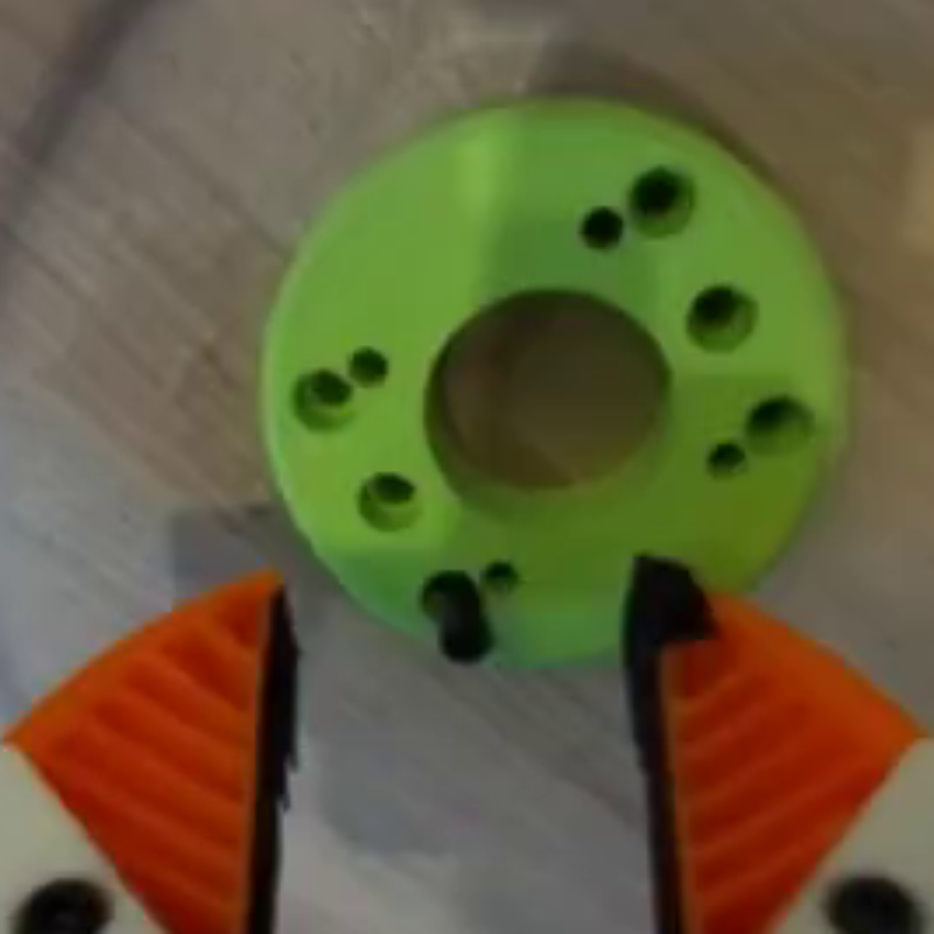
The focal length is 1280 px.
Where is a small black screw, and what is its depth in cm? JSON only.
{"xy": [467, 617], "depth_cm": 20.8}
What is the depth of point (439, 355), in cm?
19.7
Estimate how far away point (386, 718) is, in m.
0.246
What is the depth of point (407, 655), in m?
0.240
